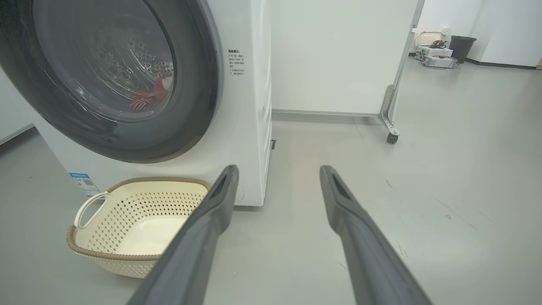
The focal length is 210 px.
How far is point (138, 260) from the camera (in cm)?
37.2
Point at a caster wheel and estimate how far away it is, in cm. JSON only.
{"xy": [392, 138], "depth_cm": 93.2}
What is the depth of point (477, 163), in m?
0.822
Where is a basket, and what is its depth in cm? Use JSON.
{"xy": [127, 234], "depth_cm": 54.5}
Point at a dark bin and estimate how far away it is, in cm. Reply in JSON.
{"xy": [462, 42], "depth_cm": 214.4}
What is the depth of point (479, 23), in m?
2.122
